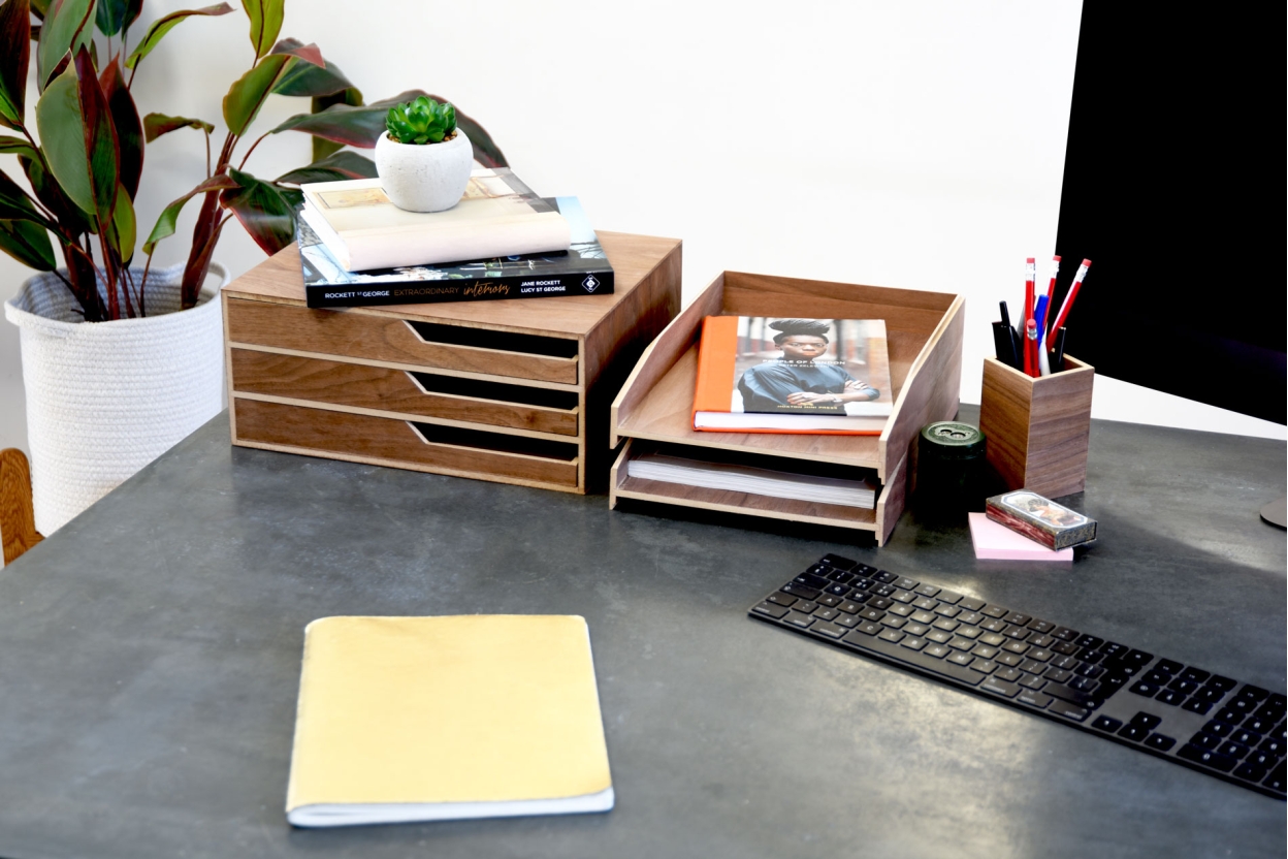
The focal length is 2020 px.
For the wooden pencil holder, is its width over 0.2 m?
no

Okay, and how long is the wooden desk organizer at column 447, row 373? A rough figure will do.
about 0.4 m

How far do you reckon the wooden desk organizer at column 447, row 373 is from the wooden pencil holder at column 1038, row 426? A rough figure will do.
about 0.5 m

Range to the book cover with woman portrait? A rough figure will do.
about 1.6 m

